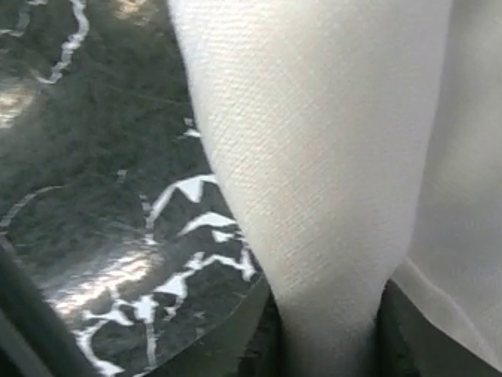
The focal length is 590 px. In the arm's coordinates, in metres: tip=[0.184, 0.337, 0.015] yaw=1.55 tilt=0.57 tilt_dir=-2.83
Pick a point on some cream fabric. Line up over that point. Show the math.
Cream fabric: at (498, 76)
Going straight down, the gripper lands at: (329, 286)
Error right in the picture ≈ 0.038 m
Error up in the picture ≈ 0.053 m
Picture right, in the arm's axes = (cos(yaw), sin(yaw)) = (cos(1.55), sin(1.55)) = (0.021, 1.000)
Picture up, in the arm's axes = (-sin(yaw), cos(yaw)) = (-1.000, 0.021)
Move = error right * picture right + error up * picture up = 0.038 * (0.021, 1.000) + 0.053 * (-1.000, 0.021) = (-0.052, 0.039) m
Target = tip + move = (0.184, 0.337) + (-0.052, 0.039) = (0.132, 0.376) m
Length of the move = sqrt((-0.052)^2 + 0.039^2) = 0.065 m
Lined up already (within 0.02 m)? 0.065 >= 0.02, so no
